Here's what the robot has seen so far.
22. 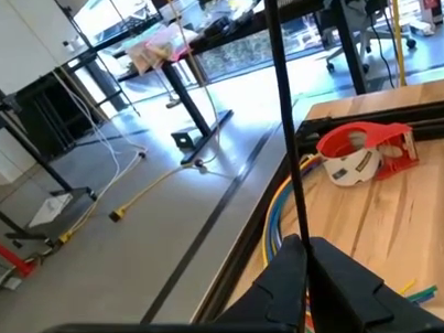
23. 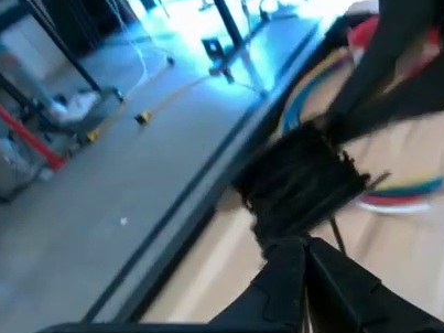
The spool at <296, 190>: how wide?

4.6 centimetres

